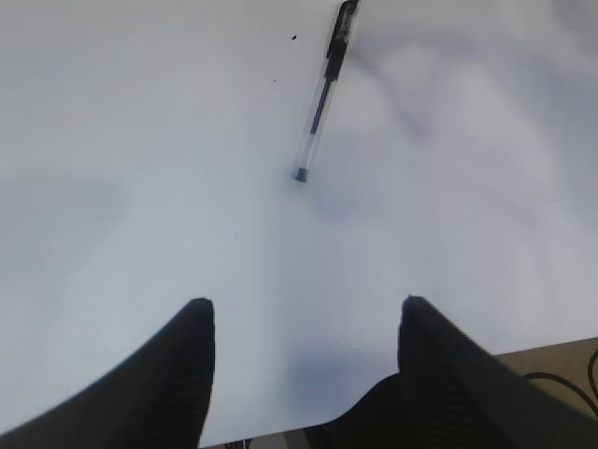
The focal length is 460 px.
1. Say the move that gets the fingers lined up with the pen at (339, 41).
right: 2.6 centimetres / up: 6.6 centimetres
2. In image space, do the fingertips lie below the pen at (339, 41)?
yes
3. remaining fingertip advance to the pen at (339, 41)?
around 27.2 centimetres
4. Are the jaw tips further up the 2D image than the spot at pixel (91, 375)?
yes
